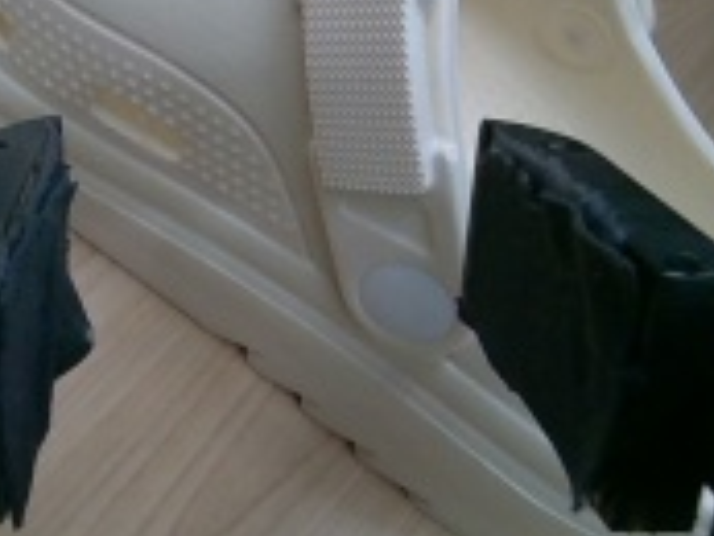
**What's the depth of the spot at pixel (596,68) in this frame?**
about 19.4 cm

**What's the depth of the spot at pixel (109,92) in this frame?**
about 14.6 cm

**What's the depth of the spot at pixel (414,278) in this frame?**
about 14.6 cm

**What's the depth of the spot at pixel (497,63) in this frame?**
about 19.9 cm

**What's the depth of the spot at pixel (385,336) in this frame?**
about 15.7 cm

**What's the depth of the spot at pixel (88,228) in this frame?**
about 17.4 cm

